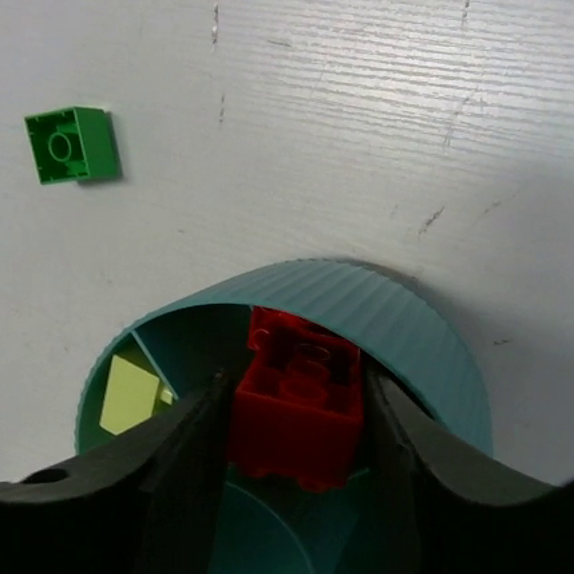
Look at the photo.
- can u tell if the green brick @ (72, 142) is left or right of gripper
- Left
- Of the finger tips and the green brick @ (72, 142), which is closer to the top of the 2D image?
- The green brick @ (72, 142)
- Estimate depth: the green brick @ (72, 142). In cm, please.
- 24.5 centimeters
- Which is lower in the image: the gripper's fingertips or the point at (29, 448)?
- The point at (29, 448)
